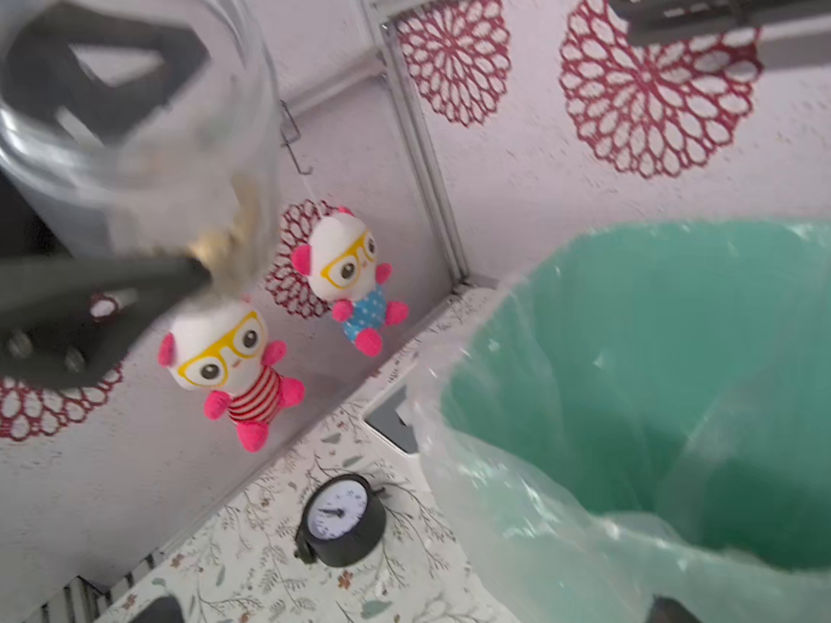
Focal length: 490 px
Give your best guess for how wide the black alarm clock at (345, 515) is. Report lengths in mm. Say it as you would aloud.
Ninety-four millimetres.

